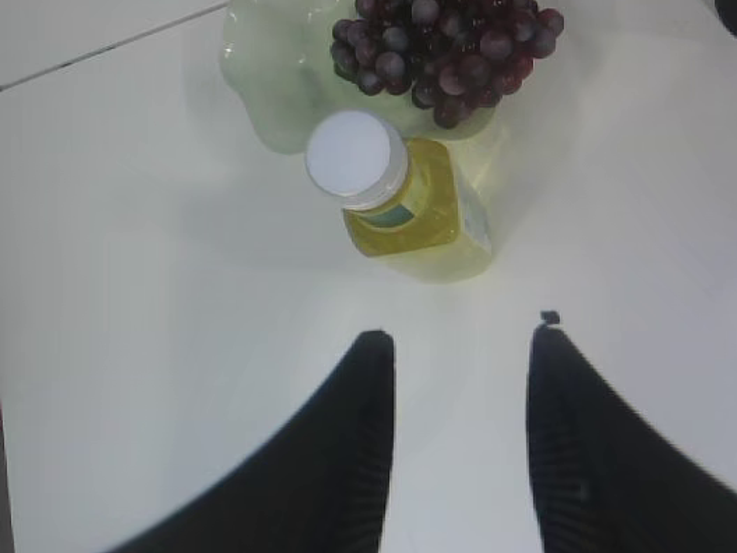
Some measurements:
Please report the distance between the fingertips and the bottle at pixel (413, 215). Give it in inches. 8.4 inches
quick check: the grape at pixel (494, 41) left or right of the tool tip Right
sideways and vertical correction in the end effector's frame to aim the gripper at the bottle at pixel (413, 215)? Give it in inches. Left by 0.8 inches and down by 2.0 inches
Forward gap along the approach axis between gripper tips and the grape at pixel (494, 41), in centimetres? 30.2 centimetres
